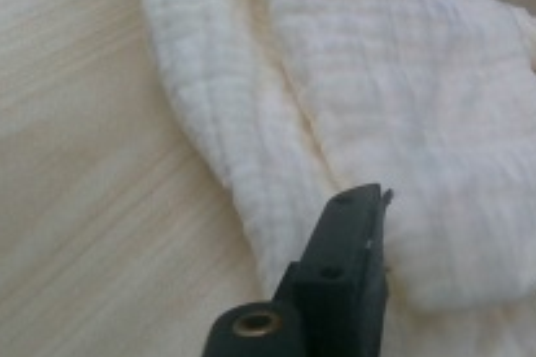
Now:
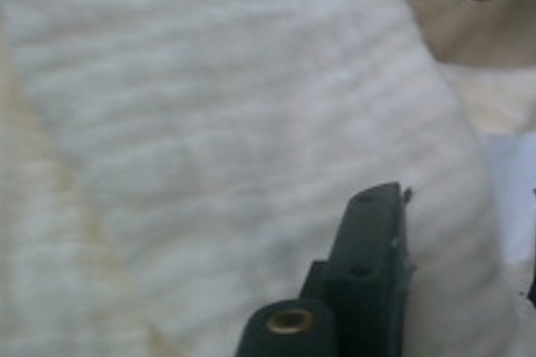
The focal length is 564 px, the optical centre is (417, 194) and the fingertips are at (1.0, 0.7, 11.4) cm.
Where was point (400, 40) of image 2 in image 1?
[516, 62]
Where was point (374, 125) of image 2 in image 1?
[499, 106]
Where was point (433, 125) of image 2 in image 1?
out of view
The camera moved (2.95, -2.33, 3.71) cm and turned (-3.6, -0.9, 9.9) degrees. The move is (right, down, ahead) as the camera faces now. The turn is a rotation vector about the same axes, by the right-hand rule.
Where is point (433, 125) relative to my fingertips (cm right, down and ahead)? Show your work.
In image 1: out of view, so can't triangulate
Depth by eye ≈ 10.9 cm
Right of the camera = (x - centre x) * depth / focal length = (433 - 417) * 10.9 / 564 = 0.3 cm
Down from the camera = (y - centre y) * depth / focal length = (125 - 194) * 10.9 / 564 = -1.3 cm
From the fingertips = (right, down, depth) - fingertips = (0.3, -1.3, 10.9) - (1.0, 0.7, 11.4) = (-0.7, -2.0, -0.5) cm
Between the fingers? no
